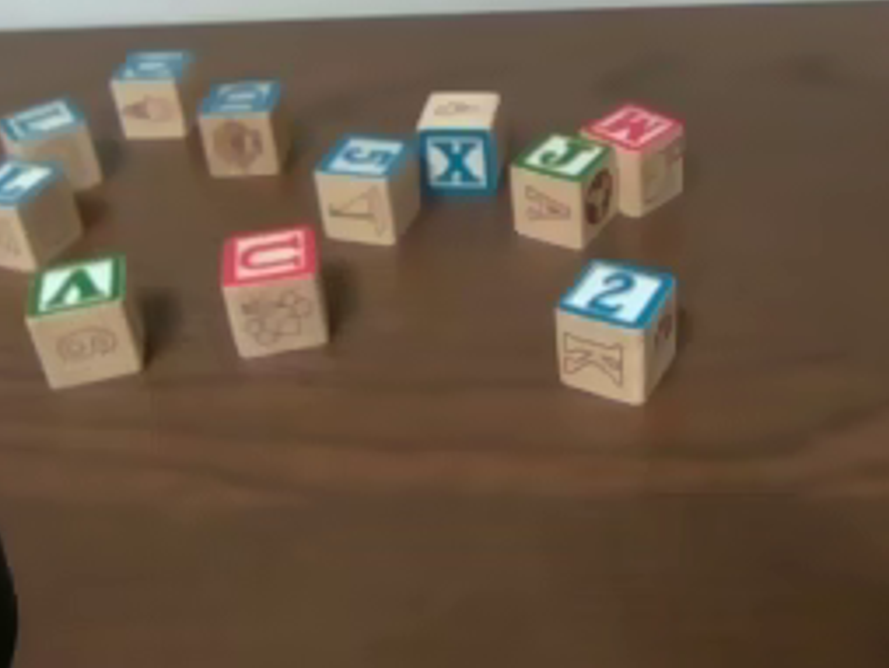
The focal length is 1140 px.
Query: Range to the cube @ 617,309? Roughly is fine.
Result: 0.34 metres
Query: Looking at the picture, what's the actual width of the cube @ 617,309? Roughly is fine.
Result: 0.04 metres
